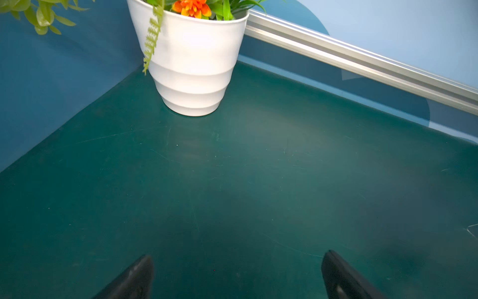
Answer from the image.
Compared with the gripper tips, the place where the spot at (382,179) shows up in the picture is higher.
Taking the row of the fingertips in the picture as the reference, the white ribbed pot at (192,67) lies above it.
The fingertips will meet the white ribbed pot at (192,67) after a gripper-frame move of 4.6 cm left, 8.8 cm up and 13.6 cm forward.
